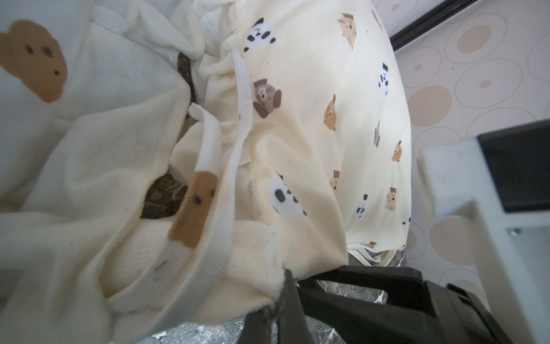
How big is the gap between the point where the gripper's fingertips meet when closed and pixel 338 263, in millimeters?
60

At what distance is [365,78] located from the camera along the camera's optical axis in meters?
0.217

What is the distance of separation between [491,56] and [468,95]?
0.082 meters

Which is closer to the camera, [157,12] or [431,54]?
[157,12]

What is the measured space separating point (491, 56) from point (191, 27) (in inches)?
25.52

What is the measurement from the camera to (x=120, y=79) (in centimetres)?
14.5

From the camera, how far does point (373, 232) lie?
0.925 ft

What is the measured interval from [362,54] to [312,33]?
0.073 meters

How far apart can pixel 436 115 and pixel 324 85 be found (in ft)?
1.712

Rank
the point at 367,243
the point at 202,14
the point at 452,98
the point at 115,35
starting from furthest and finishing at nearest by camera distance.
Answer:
1. the point at 452,98
2. the point at 367,243
3. the point at 202,14
4. the point at 115,35

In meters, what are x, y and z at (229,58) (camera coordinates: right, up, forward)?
(-0.037, 0.090, 0.163)

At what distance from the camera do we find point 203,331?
18.6 centimetres

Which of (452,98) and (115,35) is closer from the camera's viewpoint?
(115,35)

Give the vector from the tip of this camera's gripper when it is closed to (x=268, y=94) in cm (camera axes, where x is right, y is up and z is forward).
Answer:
(-0.3, 10.7, 5.8)

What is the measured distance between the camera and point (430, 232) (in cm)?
51.4

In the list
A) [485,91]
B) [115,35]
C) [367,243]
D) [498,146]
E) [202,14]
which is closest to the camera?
[498,146]

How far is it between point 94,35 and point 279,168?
0.157 metres

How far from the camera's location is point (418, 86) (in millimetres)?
549

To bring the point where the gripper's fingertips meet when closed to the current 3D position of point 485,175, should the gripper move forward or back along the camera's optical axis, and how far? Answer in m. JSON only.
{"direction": "back", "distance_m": 0.019}

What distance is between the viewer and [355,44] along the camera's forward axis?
0.207 metres

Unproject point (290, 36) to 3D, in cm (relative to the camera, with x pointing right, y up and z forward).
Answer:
(1.6, 11.0, 16.8)

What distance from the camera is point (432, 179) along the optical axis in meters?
0.086

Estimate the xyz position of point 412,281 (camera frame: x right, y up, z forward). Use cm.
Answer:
(8.5, -6.3, 11.7)

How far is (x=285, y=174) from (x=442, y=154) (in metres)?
0.083

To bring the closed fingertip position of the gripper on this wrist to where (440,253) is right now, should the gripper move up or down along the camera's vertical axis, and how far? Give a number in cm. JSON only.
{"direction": "down", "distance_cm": 14.9}

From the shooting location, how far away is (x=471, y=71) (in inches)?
18.33

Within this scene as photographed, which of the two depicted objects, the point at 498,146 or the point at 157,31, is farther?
the point at 157,31
